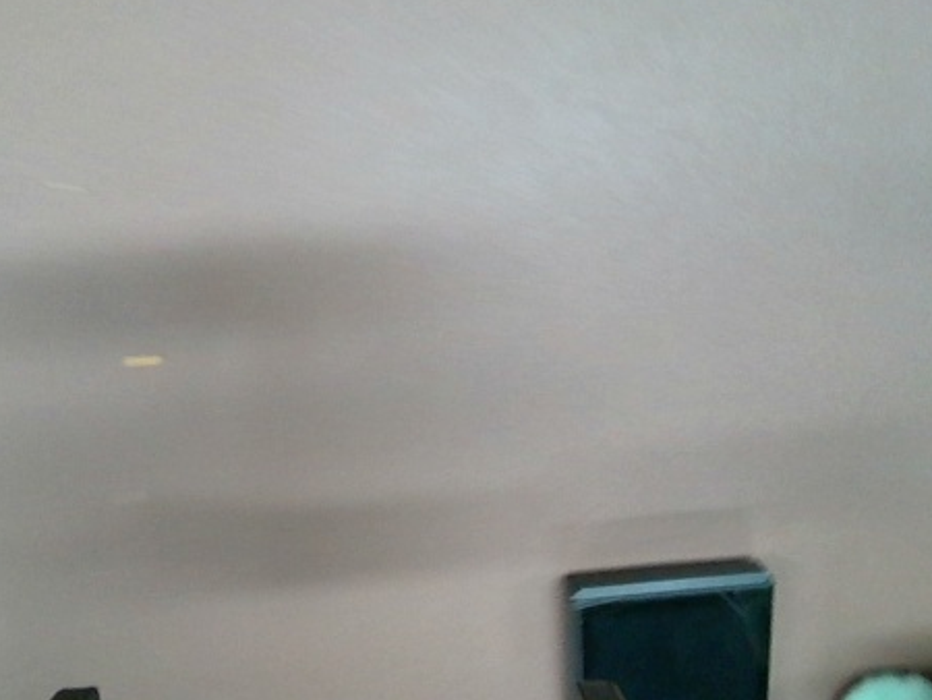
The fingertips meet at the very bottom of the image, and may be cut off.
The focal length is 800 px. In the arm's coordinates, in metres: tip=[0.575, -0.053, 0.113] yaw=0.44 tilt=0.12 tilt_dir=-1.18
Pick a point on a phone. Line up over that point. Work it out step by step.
Phone: at (680, 663)
Spot straight below the gripper: (359, 498)
Offset right in the image ≈ 0.114 m
Offset up in the image ≈ -0.063 m
Image right, in the arm's axes = (cos(yaw), sin(yaw)) = (cos(0.44), sin(0.44)) = (0.905, 0.426)
Image up, in the arm's axes = (-sin(yaw), cos(yaw)) = (-0.426, 0.905)
Move = offset right · image right + offset up · image up = 0.114 · (0.905, 0.426) + (-0.063) · (-0.426, 0.905) = (0.130, -0.008) m
Goal = tip + move = (0.575, -0.053) + (0.130, -0.008) = (0.705, -0.061) m
Distance to move = √(0.130² + (-0.008)²) = 0.130 m
Already lined up (within 0.02 m)? 0.130 ≥ 0.02, so no
